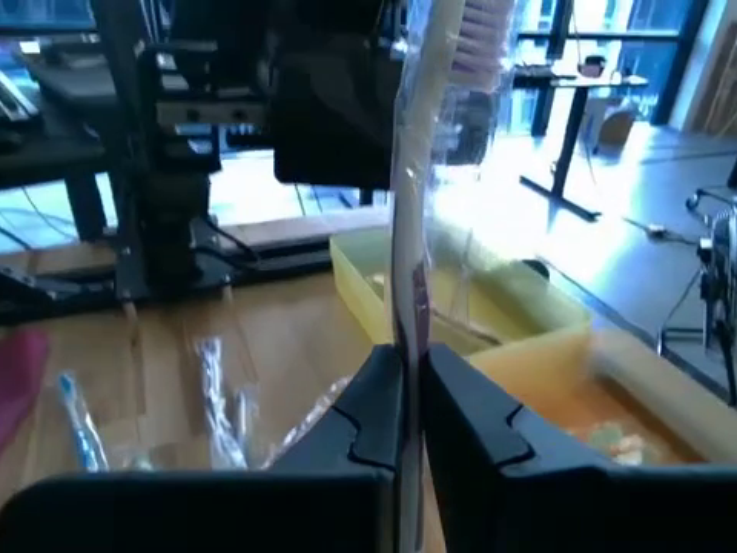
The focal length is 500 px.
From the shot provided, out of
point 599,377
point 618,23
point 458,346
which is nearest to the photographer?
point 599,377

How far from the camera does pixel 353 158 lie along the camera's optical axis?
0.215 m

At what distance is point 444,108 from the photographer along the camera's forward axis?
0.310 feet

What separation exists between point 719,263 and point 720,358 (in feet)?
1.044

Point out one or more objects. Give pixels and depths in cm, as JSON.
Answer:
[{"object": "held toothbrush", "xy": [409, 231], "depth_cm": 9.7}]

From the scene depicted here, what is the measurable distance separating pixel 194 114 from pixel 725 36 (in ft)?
18.845

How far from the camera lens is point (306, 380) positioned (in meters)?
0.470

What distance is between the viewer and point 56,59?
1.026 meters

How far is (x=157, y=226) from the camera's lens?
0.538 m

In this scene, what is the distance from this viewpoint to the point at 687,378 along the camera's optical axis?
405mm

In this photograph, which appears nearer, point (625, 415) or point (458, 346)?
point (625, 415)

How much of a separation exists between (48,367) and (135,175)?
20.2cm

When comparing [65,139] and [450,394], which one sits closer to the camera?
[450,394]

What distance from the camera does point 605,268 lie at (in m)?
2.443

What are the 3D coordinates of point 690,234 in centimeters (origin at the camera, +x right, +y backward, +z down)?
(183.5, -281.2, -24.0)

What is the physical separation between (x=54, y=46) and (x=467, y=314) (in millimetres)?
1051

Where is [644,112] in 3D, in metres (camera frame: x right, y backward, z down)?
(2.724, -4.872, -1.616)

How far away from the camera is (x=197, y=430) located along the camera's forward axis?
41.1cm
